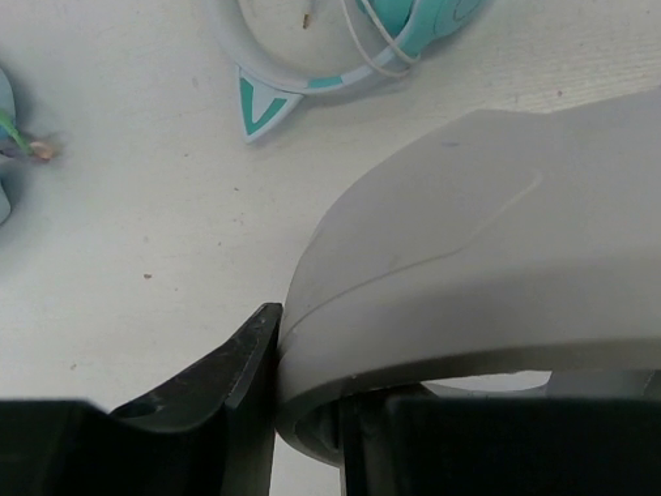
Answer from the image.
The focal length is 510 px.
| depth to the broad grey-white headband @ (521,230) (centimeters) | 7 |
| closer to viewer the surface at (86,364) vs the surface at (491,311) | surface at (491,311) |
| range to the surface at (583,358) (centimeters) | 6 |
